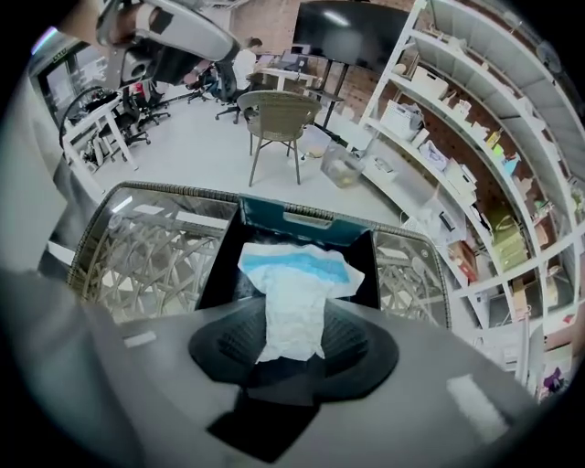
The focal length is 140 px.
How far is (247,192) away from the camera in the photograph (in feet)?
3.423

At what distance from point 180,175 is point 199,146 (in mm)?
481

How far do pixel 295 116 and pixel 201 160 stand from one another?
104.3cm

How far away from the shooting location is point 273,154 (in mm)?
1326

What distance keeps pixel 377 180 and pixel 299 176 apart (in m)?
0.744

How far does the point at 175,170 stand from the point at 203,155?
313mm

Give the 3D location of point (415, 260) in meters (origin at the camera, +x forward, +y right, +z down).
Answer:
(0.194, 0.212, 0.054)

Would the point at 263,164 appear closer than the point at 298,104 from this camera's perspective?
No

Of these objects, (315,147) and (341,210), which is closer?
(341,210)

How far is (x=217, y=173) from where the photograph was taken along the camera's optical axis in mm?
1085

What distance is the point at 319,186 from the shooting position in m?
1.214

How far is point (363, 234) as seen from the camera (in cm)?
21.3

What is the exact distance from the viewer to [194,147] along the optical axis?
3.976 ft

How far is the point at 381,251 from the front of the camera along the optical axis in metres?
0.207

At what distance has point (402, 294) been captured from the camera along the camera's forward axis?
0.571 ft

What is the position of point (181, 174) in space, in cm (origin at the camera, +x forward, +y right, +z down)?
(101.9, -105.5, -52.5)

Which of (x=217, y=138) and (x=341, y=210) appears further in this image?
(x=217, y=138)
